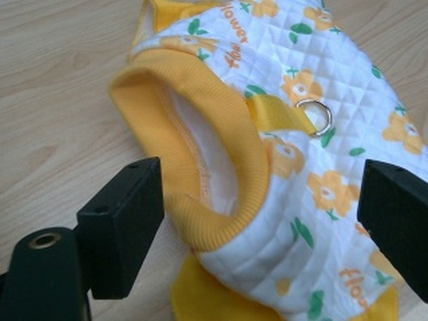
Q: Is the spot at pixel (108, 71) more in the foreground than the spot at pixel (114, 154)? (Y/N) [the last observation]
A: N.
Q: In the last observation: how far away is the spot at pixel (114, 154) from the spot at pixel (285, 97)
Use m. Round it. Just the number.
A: 0.11
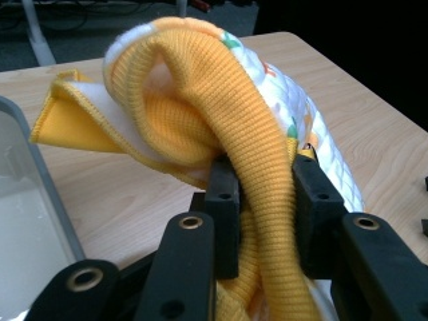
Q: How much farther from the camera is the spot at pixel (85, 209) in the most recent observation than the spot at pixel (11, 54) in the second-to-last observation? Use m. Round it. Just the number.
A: 0.06
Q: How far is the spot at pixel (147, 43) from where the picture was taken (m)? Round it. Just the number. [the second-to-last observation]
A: 0.16
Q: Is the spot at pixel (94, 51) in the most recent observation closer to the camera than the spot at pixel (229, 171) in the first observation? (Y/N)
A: N.
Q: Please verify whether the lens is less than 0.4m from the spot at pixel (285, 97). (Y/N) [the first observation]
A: Y.
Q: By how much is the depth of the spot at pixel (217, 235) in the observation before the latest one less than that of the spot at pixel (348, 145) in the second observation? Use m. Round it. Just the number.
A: 0.29
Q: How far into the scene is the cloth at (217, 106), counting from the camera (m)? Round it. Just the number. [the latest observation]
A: 0.09
